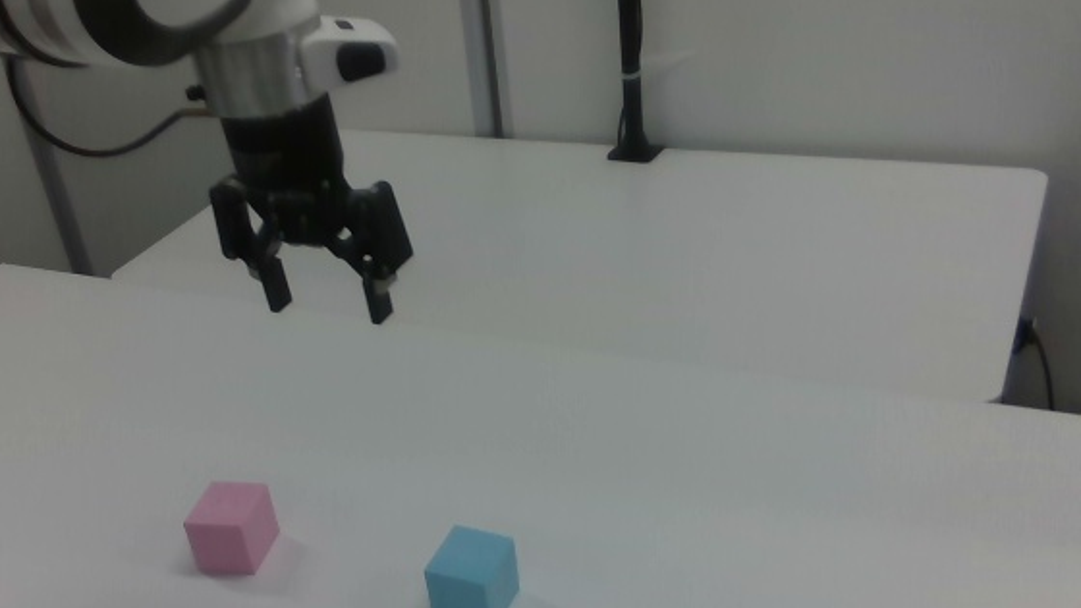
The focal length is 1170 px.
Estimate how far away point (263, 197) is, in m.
0.826
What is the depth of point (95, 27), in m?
0.639
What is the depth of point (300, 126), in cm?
76.4
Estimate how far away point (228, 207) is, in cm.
84.6
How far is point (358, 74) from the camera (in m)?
0.763
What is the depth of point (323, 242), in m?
0.815
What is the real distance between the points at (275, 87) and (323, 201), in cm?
9.1
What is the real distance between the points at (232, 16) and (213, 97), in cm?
7.2
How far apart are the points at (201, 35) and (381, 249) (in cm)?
19.1
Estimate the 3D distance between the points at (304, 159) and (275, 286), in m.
0.136
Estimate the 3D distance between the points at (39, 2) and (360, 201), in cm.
23.1
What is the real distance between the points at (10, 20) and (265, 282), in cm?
26.2
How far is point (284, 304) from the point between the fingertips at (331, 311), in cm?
4.3
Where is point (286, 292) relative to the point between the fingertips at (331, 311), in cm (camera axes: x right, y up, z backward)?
-3.6, 1.6, -2.0
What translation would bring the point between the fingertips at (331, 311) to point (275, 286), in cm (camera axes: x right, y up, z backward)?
-4.3, 1.9, -0.7
